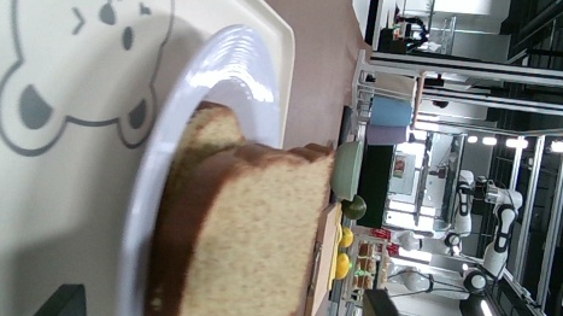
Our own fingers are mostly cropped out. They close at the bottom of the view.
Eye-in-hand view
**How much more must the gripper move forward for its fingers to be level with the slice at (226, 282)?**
2.0 in

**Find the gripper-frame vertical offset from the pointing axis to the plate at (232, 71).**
3.5 in up

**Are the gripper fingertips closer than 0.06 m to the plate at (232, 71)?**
no

